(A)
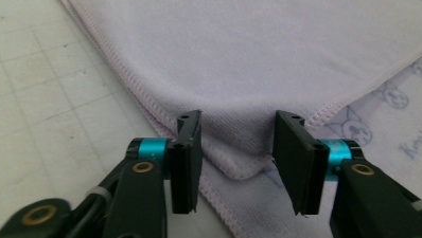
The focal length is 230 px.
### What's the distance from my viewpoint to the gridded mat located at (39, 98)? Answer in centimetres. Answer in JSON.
{"result_cm": 11.8}

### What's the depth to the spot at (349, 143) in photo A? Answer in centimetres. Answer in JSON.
{"result_cm": 8.0}

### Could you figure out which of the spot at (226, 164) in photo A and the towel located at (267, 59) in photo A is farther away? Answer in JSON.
{"result": "towel located at (267, 59) in photo A"}

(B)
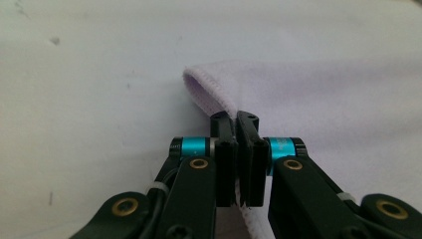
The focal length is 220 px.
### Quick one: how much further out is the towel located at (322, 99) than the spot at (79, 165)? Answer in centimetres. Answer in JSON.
{"result_cm": 6.8}

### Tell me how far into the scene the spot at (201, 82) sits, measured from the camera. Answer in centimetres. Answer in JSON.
{"result_cm": 12.0}

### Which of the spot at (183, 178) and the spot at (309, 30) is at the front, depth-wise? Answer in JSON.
{"result": "spot at (183, 178)"}

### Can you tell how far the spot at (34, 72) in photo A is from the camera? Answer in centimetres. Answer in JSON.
{"result_cm": 12.6}

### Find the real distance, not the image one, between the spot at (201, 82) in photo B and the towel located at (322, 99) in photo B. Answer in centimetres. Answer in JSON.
{"result_cm": 10.7}

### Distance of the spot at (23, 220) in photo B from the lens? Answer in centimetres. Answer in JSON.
{"result_cm": 8.7}

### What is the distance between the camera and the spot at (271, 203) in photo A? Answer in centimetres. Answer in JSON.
{"result_cm": 10.6}

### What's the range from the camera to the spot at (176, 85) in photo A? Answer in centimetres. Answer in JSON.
{"result_cm": 11.9}

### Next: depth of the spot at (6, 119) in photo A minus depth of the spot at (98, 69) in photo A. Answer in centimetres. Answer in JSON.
{"result_cm": -2.5}

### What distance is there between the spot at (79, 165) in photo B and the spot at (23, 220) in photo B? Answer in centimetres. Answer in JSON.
{"result_cm": 2.8}

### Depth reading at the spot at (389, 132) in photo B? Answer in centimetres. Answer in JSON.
{"result_cm": 16.9}

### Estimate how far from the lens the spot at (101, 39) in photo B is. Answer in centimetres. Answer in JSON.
{"result_cm": 15.0}

